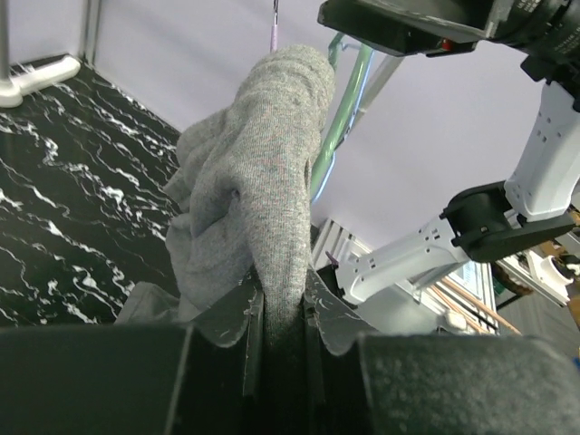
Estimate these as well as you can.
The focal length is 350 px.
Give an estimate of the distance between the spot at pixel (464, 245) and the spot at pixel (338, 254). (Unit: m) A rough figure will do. roughly 0.40 m
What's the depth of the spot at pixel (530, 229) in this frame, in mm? roughly 450 mm
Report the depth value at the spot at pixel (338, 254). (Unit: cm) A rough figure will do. roughly 86 cm
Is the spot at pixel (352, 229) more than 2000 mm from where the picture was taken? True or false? false
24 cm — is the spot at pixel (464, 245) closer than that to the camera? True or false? false
